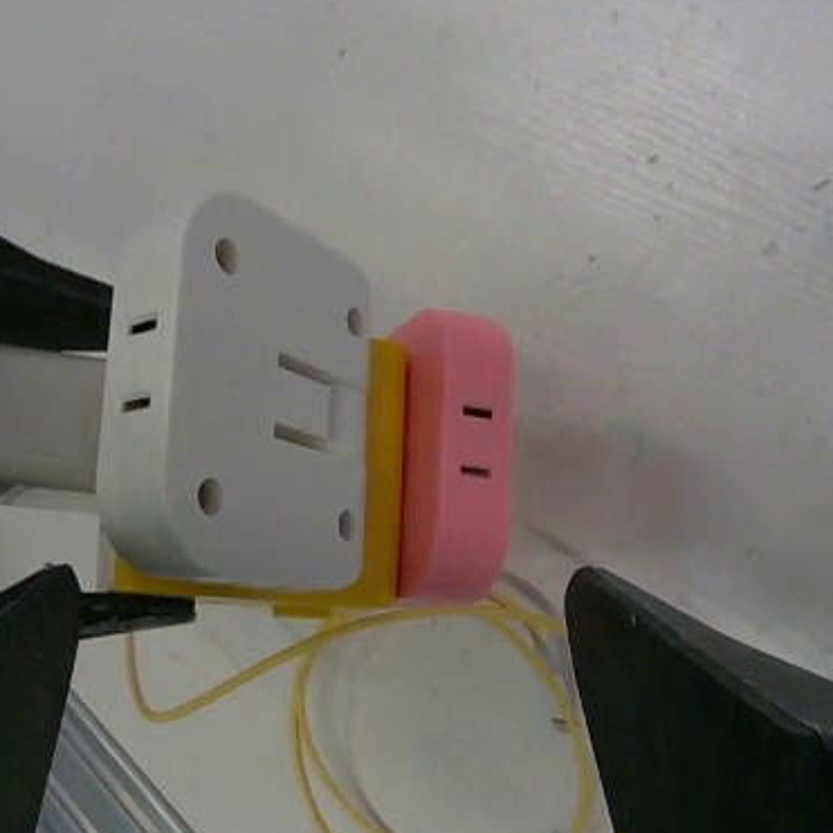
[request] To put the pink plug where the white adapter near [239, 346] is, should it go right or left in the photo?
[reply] Left.
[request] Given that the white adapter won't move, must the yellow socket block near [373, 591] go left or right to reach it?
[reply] Left.
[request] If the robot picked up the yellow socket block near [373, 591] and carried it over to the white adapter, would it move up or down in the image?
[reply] Up.
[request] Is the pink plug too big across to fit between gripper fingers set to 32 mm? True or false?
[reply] False.
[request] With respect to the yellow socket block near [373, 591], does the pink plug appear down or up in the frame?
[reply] Up.
